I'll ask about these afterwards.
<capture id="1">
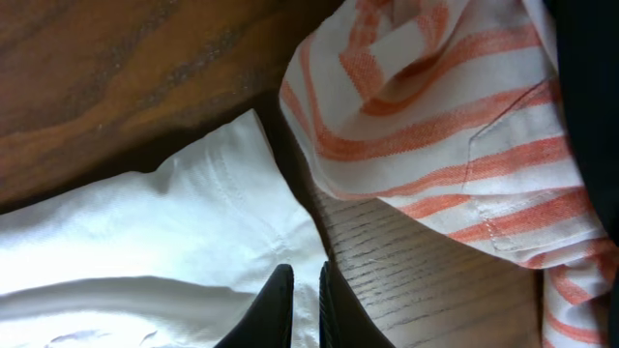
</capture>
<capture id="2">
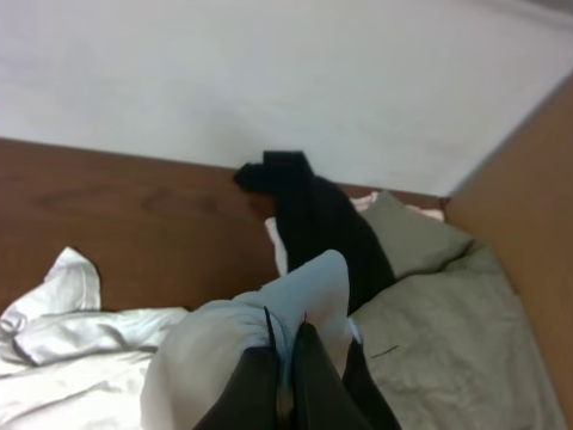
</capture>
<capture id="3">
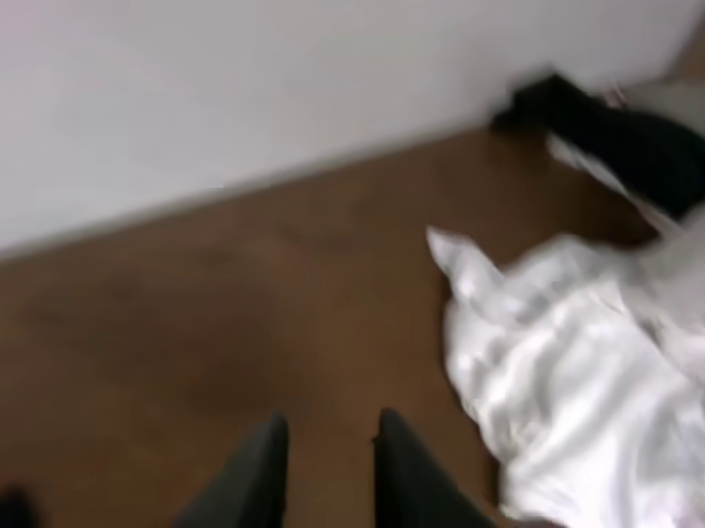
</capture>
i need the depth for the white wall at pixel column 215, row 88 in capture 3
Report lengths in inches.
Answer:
19.6
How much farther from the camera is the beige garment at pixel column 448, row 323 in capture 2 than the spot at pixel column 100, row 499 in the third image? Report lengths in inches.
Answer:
5.6
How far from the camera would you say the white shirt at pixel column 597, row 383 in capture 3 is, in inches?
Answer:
18.8
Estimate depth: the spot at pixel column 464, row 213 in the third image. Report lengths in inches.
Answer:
25.7
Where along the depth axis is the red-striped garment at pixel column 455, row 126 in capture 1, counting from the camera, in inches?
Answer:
3.9
